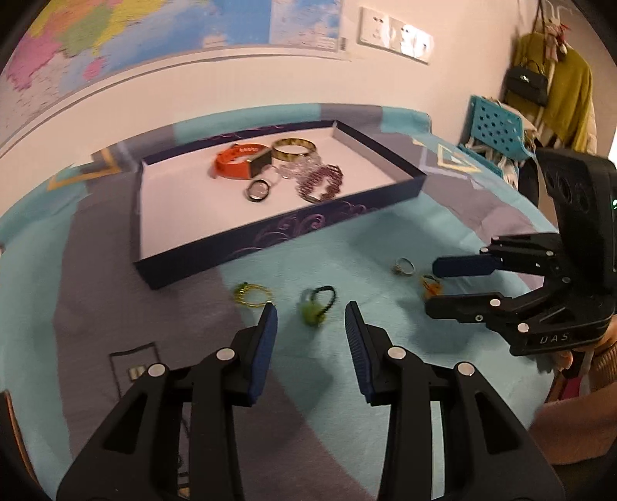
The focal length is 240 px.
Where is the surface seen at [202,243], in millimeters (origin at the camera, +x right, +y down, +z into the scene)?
(-71, -3, 146)

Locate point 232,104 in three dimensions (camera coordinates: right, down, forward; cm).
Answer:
(-12.4, -23.1, 31.4)

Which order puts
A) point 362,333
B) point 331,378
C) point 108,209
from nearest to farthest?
point 362,333 → point 331,378 → point 108,209

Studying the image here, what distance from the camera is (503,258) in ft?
0.48

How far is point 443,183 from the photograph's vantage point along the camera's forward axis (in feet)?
0.98

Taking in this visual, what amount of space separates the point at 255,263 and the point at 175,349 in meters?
0.09

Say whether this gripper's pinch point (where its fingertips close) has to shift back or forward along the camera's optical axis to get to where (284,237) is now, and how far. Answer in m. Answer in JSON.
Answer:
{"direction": "forward", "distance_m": 0.057}

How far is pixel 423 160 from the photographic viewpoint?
34.7cm

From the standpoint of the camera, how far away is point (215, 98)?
292mm

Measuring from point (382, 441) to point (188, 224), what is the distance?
0.22m

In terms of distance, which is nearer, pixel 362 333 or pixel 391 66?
pixel 362 333

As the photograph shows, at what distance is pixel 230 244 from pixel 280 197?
0.293 ft

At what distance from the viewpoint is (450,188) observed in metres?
0.29

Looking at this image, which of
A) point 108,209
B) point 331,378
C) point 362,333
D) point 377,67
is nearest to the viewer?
point 362,333

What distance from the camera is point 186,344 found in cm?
12.6

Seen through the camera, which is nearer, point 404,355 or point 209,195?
point 404,355

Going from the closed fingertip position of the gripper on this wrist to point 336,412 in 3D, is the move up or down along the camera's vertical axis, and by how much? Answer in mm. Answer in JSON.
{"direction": "down", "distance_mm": 56}

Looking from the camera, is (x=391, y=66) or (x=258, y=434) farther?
(x=391, y=66)

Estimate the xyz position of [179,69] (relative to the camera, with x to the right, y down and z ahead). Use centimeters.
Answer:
(-18.9, -25.9, 22.8)

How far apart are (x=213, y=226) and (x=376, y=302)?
14.8 centimetres

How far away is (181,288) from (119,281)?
62mm

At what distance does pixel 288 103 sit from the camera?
361 millimetres

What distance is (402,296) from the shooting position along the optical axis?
166 millimetres

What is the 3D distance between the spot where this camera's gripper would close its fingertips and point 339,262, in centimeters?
6.3

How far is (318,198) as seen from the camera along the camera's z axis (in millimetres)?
234

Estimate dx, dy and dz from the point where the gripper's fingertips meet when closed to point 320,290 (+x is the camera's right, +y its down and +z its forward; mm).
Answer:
(8, -6, 34)

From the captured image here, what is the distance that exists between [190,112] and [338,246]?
1.003ft
